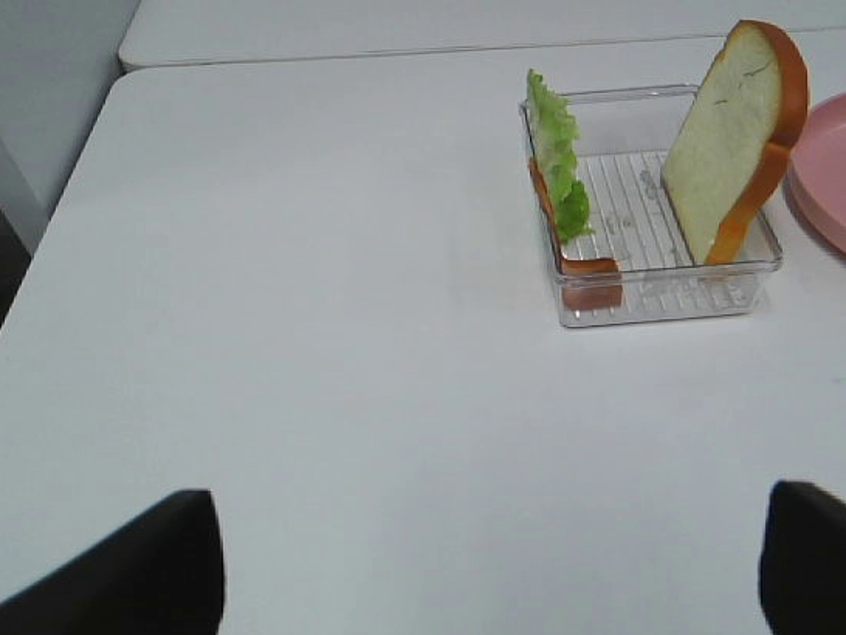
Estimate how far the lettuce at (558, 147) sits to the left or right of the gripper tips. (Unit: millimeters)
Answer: Right by 48 millimeters
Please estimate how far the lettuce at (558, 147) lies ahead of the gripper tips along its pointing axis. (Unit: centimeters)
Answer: Around 38.4 centimeters
